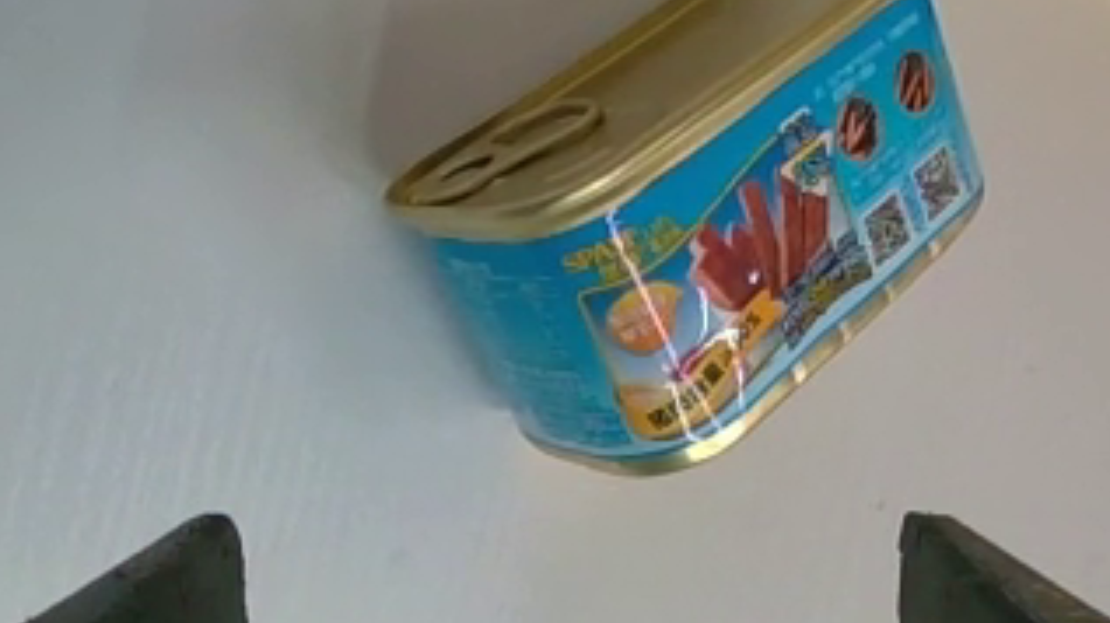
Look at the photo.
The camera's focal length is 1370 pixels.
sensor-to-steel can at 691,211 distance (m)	0.201
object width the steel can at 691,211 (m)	0.094
